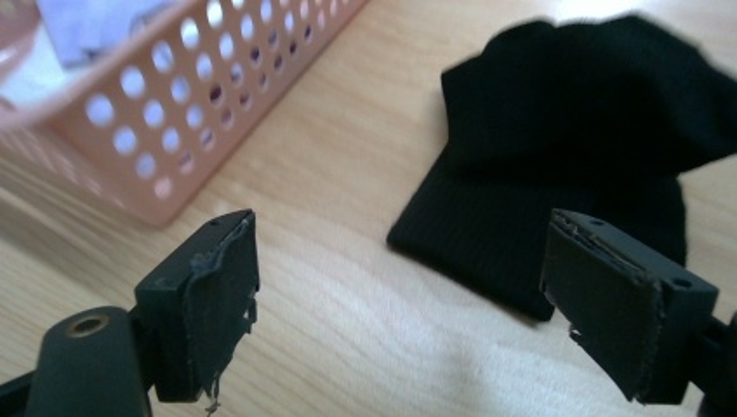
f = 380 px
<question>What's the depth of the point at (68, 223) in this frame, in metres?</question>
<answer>0.185 m</answer>
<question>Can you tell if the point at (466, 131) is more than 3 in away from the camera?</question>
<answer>yes</answer>
